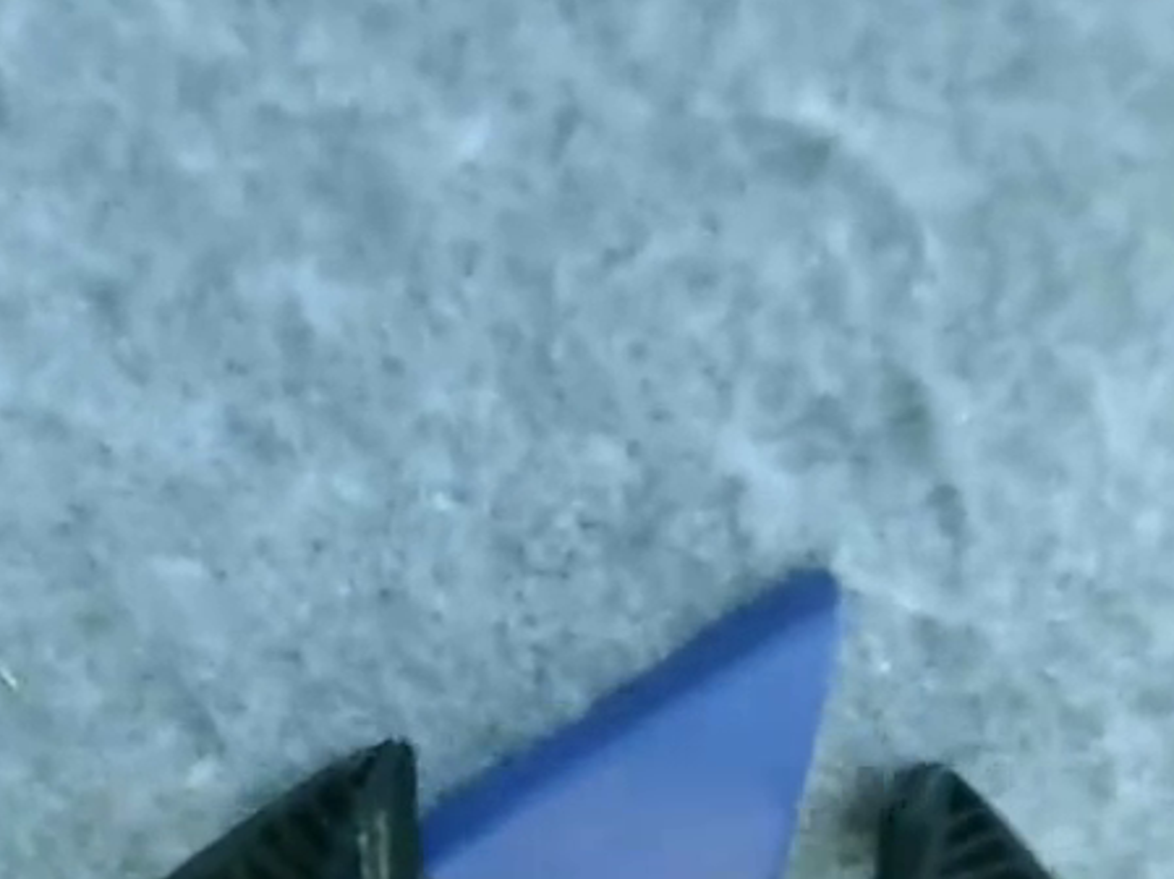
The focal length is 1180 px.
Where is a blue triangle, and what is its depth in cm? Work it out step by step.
Pixel: (613, 859)
Edge pixels: (462, 791), (780, 878)
Size in pixels = √((780 − 462)² + (878 − 791)²) = 330 px
Actual size ≈ 3.0 cm
Distance from the camera = focal length × actual size ÷ size in pixels = 1180 × 3.0 ÷ 330 = 10.7 cm
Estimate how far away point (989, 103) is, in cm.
9.4
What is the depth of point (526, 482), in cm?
10.5
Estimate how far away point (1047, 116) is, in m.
0.094
